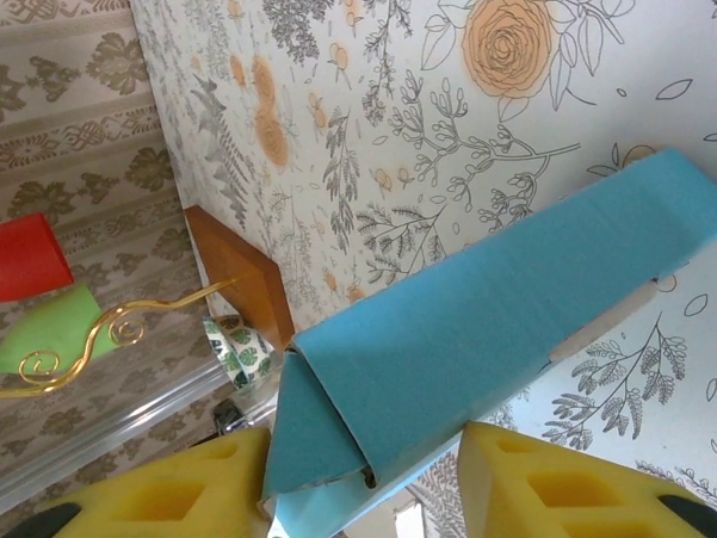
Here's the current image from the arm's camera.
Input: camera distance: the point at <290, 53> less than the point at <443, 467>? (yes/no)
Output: Yes.
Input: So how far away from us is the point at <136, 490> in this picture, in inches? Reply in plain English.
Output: 2.7 inches from the camera.
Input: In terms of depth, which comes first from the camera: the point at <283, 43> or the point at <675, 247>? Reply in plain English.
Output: The point at <675, 247>.
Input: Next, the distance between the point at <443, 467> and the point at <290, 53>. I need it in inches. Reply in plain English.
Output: Estimated: 12.5 inches.
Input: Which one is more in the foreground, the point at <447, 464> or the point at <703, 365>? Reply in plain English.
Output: The closer one is the point at <703, 365>.
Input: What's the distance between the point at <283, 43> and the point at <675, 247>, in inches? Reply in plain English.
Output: About 9.9 inches.
